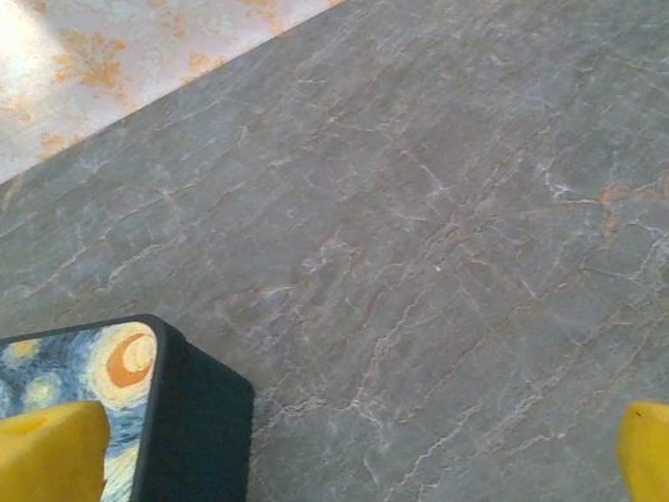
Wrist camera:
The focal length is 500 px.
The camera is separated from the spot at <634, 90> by 259 mm.
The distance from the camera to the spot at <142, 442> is 167 mm.
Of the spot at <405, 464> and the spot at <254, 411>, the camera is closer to the spot at <405, 464>.
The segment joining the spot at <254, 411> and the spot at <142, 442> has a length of 80 mm.
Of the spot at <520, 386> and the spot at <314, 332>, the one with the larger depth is the spot at <314, 332>.
